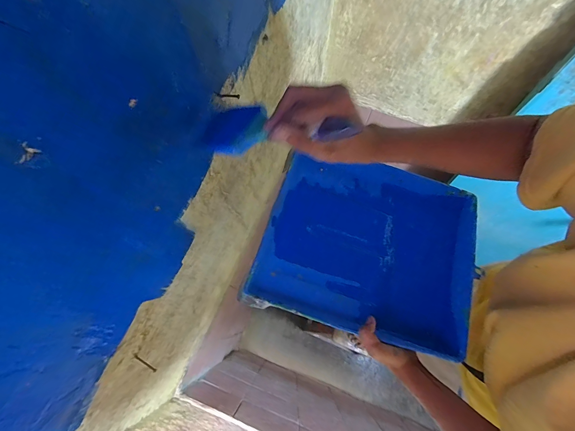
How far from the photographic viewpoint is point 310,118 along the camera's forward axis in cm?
29.1

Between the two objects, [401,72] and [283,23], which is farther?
[401,72]

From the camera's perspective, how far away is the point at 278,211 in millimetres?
511

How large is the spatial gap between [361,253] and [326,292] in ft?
0.307

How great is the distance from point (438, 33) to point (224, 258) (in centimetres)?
83.0

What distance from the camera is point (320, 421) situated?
1.085 m

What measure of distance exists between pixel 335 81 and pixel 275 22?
1.920 feet

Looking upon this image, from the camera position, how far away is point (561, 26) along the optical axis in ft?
2.249

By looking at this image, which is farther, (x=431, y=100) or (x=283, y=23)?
(x=431, y=100)

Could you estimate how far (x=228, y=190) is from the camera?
629 mm

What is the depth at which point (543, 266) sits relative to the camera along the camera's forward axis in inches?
11.62

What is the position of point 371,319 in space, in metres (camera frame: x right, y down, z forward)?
(0.122, 0.151, 0.434)

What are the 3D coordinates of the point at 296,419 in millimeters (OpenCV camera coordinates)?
(31, 680, 1001)

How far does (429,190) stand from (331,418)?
3.463 feet

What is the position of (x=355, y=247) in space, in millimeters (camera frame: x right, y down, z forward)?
(119, 56, 524)

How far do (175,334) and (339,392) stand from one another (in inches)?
51.90

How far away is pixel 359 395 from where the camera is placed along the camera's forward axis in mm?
1711

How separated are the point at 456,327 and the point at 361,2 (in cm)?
81.2

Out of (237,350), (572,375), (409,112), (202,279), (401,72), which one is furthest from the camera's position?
(237,350)

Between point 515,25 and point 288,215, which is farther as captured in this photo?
point 515,25

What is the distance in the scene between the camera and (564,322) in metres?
0.275

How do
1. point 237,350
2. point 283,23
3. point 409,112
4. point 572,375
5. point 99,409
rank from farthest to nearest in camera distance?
1. point 237,350
2. point 409,112
3. point 283,23
4. point 99,409
5. point 572,375

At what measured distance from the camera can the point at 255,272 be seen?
1.529ft
